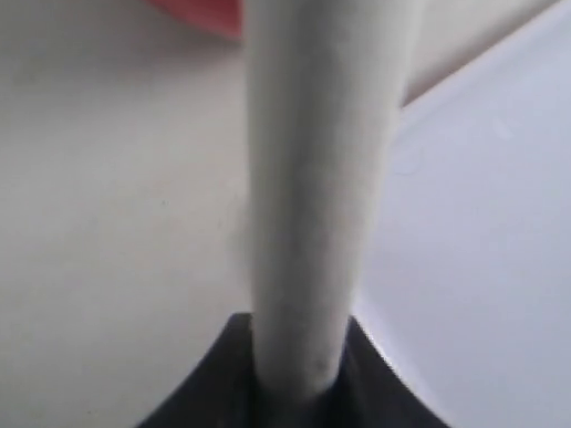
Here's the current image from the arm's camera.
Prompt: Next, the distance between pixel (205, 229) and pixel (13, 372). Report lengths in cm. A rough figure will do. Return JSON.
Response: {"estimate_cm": 10}

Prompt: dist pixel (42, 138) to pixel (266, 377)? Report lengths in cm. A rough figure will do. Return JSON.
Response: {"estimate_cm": 16}

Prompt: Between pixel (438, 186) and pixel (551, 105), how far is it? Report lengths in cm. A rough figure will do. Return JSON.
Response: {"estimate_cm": 6}

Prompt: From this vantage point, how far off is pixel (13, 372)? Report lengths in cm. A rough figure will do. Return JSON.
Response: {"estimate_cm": 22}

